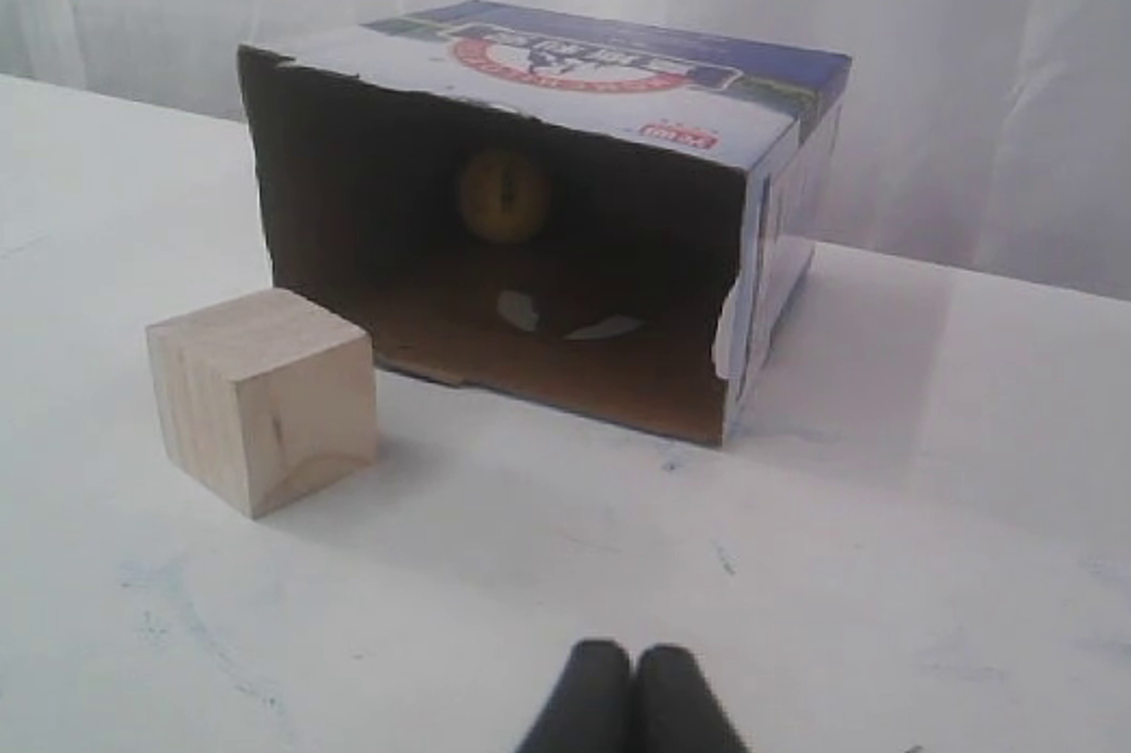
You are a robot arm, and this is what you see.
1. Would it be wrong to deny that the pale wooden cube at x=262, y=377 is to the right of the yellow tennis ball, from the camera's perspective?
No.
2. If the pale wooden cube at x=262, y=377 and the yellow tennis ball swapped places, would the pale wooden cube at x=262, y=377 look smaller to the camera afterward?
Yes.
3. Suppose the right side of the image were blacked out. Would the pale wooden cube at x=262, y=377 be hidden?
No.
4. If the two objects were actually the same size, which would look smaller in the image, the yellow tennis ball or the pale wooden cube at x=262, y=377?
The yellow tennis ball.
